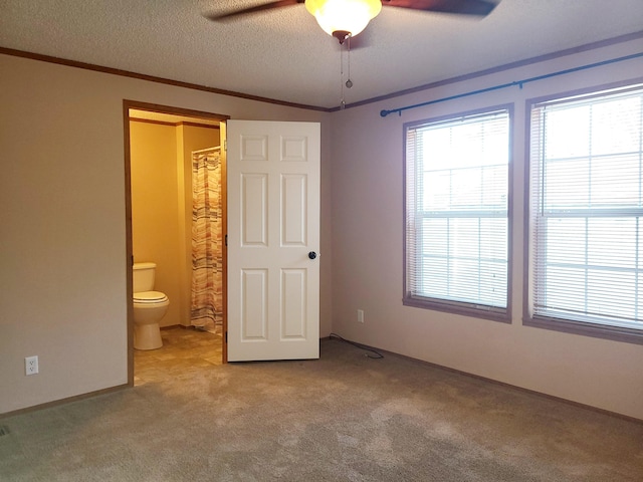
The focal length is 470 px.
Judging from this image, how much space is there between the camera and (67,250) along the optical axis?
3227mm

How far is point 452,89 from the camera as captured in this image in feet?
12.2

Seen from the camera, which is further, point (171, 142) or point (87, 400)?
point (171, 142)

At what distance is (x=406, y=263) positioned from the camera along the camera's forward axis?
410cm

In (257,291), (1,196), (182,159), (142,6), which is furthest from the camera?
(182,159)

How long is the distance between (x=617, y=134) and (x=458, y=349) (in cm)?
190

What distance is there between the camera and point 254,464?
2381 mm

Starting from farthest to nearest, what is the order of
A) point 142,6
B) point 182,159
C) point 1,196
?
point 182,159 → point 1,196 → point 142,6

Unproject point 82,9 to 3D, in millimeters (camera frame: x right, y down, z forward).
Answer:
(-1233, -1196, 2416)

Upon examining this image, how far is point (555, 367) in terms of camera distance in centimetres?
317

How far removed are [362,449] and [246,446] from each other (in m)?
0.63

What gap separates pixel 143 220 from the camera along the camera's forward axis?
16.9 ft

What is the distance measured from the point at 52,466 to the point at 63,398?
92cm

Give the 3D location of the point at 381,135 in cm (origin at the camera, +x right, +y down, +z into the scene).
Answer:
(55, -97, 428)

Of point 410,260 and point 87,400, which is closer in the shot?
point 87,400

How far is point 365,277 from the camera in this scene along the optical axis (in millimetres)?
4508

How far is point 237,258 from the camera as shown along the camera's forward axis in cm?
402

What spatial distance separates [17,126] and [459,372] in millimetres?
3614

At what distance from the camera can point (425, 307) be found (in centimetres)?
396

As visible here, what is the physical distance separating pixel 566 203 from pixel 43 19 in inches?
131

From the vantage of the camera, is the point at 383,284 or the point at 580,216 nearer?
the point at 580,216

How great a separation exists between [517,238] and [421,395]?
1.31m

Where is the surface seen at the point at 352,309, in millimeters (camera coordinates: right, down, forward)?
(305, 685, 4652)
